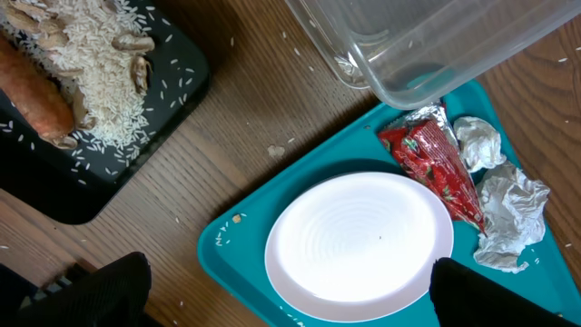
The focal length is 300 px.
what's the side-to-side gap from the fingers to the teal tray seen at (351, 153)
Report lengths in centimetres. Answer in a sentence.
The horizontal offset in the image from the tool tip to the teal tray seen at (351, 153) is 5.5 centimetres right.
Sideways adjustment for the red wrapper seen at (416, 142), in centimetres? Answer in a sentence.
Lining my fingers up with the red wrapper takes a sideways move of 10.1 centimetres right.
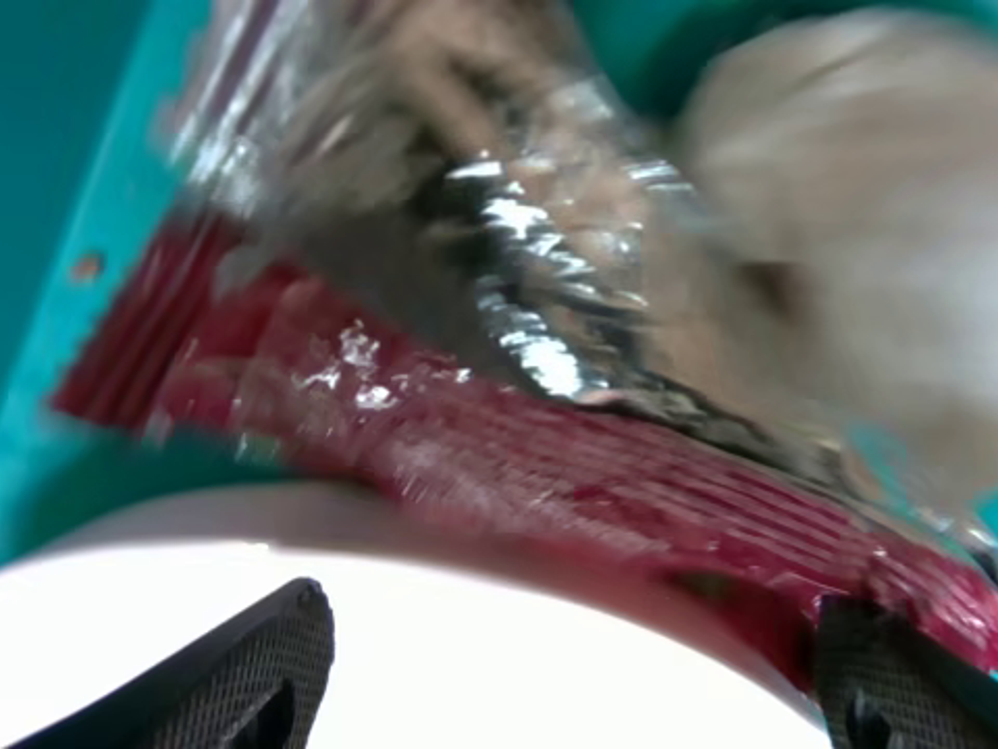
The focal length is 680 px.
what's the side-to-side gap from the fingers to the teal tray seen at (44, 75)
Report lengths in centimetres. Answer in a sentence.
The horizontal offset in the image from the tool tip to the teal tray is 5.3 centimetres left.
